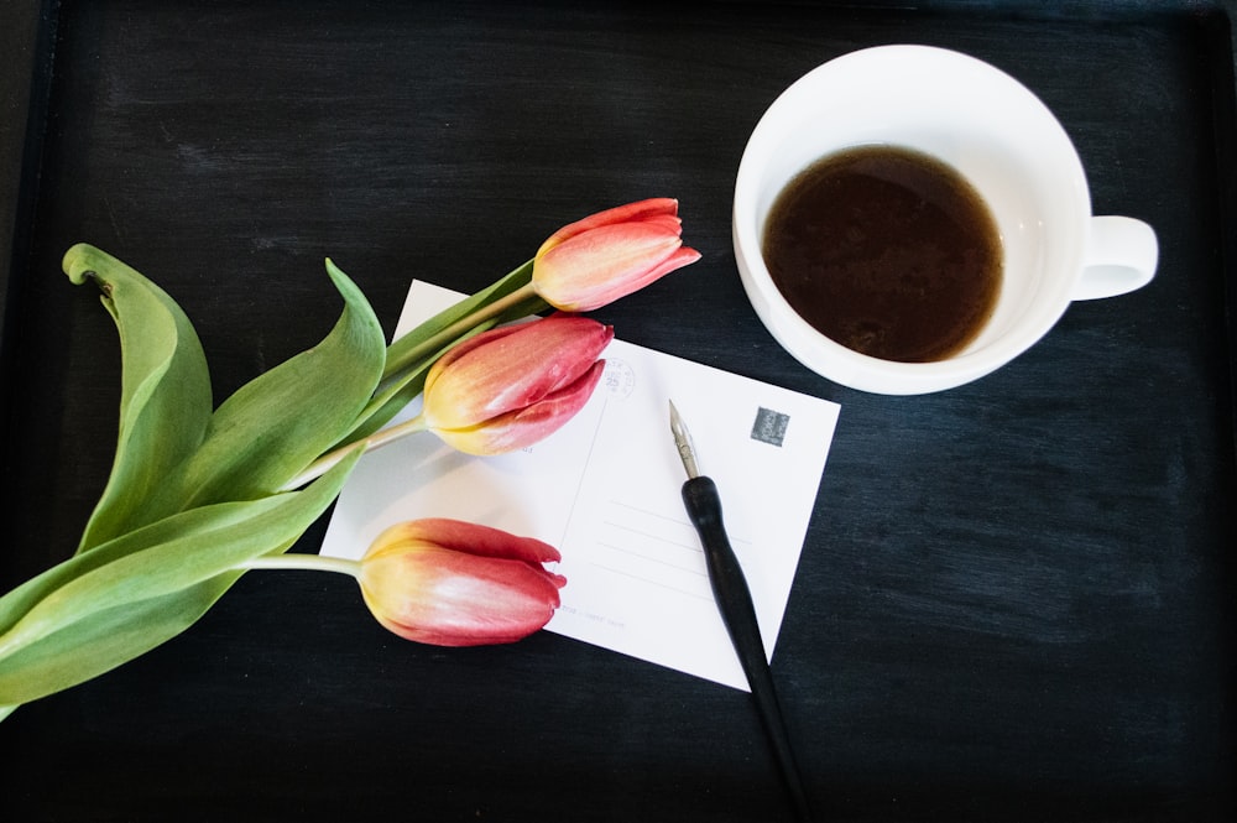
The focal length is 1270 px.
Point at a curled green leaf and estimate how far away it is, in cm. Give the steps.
Pixel: (145, 389)
Edges: (137, 272), (140, 520)
Size in pixels = sqrt((140 - 137)^2 + (520 - 272)^2) = 248 px
Physical size ≈ 7.4 cm
Depth = focal length * physical size / size in pixels = 1270 * 7.4 / 248 = 37.9 cm
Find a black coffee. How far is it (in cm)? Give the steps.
Pixel: (885, 253)
Edges: (776, 201), (993, 305)
Size in pixels = sqrt((993 - 776)^2 + (305 - 201)^2) = 241 px
Physical size ≈ 8.0 cm
Depth = focal length * physical size / size in pixels = 1270 * 8.0 / 241 = 42.2 cm
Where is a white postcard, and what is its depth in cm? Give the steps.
Pixel: (626, 498)
Edges: (351, 479), (808, 516)
Size in pixels = sqrt((808 - 351)^2 + (516 - 479)^2) = 458 px
Physical size ≈ 15.7 cm
Depth = focal length * physical size / size in pixels = 1270 * 15.7 / 458 = 43.5 cm
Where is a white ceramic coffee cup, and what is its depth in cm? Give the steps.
Pixel: (985, 157)
Edges: (755, 131), (1152, 276)
Size in pixels = sqrt((1152 - 755)^2 + (276 - 131)^2) = 423 px
Physical size ≈ 13.0 cm
Depth = focal length * physical size / size in pixels = 1270 * 13.0 / 423 = 39.0 cm
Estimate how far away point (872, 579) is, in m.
0.44
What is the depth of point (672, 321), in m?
0.45
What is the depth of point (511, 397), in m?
0.38
